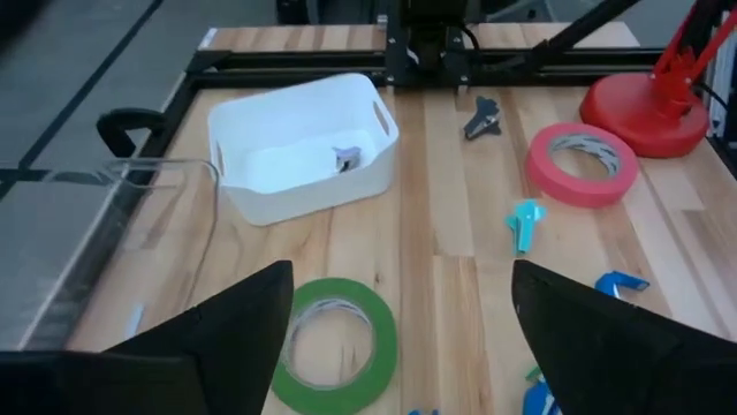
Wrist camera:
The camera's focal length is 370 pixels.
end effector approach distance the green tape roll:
207 millimetres.
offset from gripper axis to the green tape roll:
Left by 51 millimetres; down by 137 millimetres.
